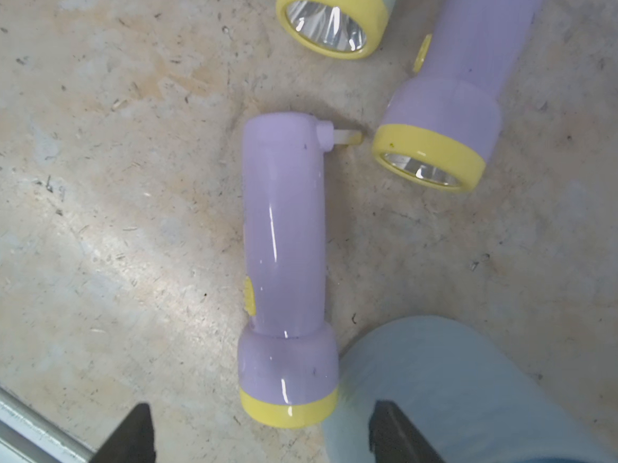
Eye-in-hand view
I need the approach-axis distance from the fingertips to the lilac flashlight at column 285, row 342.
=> Close to 4.5 cm.
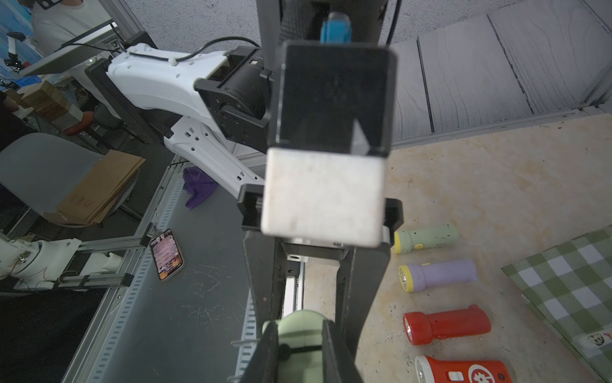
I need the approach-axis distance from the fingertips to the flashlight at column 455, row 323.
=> Close to 16.4 cm.
